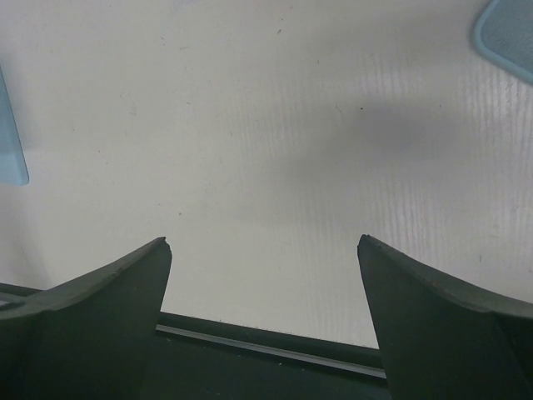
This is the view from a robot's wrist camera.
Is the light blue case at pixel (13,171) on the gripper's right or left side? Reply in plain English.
Relative to the end effector, the light blue case at pixel (13,171) falls on the left.
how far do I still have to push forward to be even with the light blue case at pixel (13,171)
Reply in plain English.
Along where the gripper points, the separation between its tips and the light blue case at pixel (13,171) is 22.4 cm.
